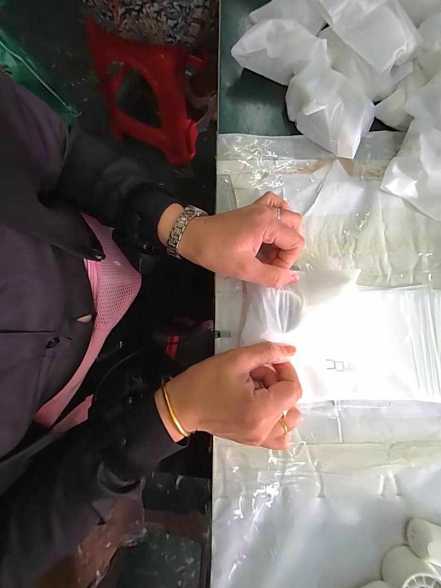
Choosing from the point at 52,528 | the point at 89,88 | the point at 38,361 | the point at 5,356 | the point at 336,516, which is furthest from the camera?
the point at 89,88

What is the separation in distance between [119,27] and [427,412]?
940 mm

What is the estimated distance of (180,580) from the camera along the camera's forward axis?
95.5cm

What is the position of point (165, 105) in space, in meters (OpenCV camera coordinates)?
(-0.198, -0.682, 0.963)

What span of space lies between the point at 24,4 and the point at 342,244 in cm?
201.1

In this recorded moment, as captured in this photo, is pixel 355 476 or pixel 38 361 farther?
pixel 355 476

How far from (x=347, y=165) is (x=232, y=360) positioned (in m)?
0.285

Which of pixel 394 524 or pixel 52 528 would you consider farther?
pixel 394 524

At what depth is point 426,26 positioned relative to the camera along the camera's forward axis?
322mm

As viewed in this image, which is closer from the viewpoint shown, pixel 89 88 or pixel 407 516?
pixel 407 516

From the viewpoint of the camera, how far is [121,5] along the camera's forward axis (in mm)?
575

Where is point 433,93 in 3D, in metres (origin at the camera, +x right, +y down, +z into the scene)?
(0.241, -0.230, 0.315)

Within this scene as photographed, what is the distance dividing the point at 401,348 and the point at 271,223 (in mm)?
202

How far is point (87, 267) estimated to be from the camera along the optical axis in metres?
0.340

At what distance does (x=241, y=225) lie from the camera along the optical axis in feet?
0.888

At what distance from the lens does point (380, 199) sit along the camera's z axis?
35.2 cm

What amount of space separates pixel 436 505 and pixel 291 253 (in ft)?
0.966

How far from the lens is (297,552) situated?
31.1 centimetres

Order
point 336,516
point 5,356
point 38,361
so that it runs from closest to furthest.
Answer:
point 5,356, point 38,361, point 336,516

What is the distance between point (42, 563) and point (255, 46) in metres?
0.575

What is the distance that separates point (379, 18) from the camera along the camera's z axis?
1.032ft

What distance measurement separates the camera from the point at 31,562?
25.7 cm

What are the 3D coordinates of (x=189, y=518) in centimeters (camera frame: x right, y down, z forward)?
(-9.1, 61.9, 86.2)
